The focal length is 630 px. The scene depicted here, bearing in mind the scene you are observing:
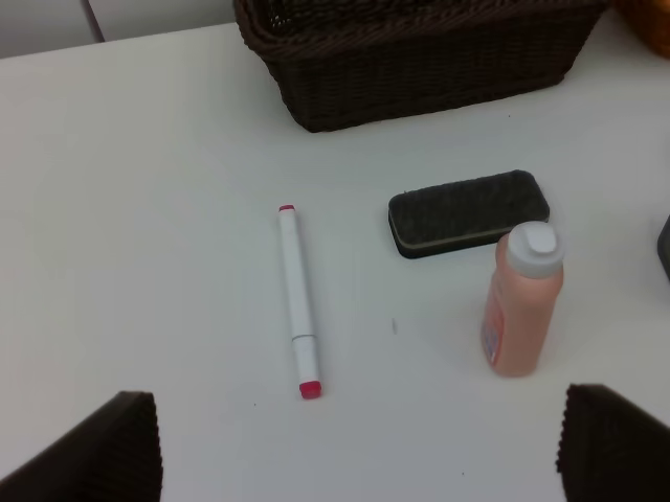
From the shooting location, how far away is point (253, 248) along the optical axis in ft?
1.530

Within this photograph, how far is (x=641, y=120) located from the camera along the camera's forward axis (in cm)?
52.4

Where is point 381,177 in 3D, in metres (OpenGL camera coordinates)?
(0.033, 0.062, -0.502)

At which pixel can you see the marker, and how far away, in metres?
[299,302], 0.416 metres

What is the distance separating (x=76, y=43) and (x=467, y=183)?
0.461m

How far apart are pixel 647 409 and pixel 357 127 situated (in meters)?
0.306

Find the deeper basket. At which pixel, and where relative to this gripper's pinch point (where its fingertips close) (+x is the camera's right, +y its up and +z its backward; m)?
[419,63], offset (0.057, 0.178, -0.367)

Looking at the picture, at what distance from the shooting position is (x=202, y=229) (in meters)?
0.480

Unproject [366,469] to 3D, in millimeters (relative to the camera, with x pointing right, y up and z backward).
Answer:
(15, -122, -362)

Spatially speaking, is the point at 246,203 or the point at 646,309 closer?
the point at 646,309

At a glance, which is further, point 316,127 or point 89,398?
point 316,127

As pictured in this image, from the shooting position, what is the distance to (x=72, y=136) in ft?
1.806

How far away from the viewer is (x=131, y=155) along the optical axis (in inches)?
20.98

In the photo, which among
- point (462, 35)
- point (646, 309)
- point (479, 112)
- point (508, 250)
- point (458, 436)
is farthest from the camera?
point (479, 112)

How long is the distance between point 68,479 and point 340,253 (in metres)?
0.373

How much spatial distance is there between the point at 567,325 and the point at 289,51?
0.265 metres

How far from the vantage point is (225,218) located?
19.11 inches

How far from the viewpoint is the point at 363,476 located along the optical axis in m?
0.360

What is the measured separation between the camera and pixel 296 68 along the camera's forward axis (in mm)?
466
